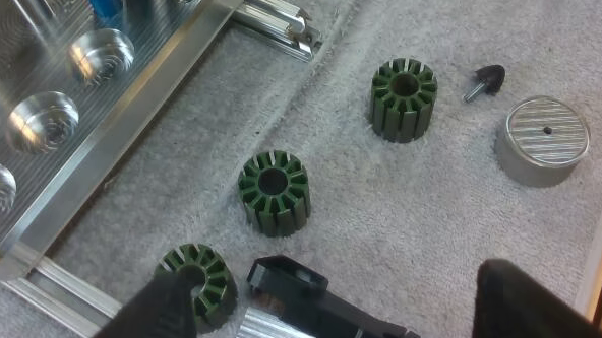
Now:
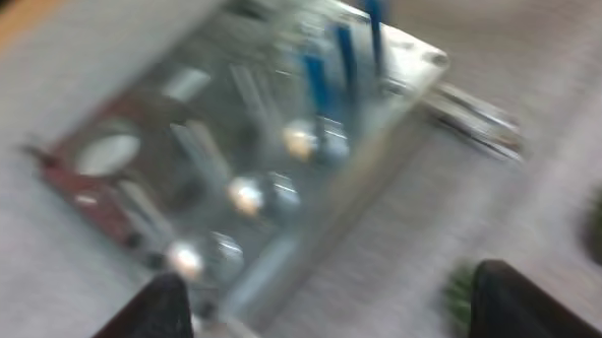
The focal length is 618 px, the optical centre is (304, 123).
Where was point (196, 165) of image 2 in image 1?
out of view
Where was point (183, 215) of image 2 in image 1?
out of view
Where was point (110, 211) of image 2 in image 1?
out of view
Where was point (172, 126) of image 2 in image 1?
out of view
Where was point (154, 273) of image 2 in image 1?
out of view
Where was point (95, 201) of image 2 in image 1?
out of view
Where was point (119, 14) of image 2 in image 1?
out of view
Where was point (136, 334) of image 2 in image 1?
on the gripper
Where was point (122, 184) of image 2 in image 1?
out of view
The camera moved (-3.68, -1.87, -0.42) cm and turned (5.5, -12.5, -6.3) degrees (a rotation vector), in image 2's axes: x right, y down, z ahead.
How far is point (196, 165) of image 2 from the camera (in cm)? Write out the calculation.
In image 1: out of view, so can't triangulate
Estimated depth ≈ 38.4 cm
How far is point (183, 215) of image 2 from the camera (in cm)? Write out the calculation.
In image 1: out of view, so can't triangulate
Estimated depth ≈ 36.5 cm
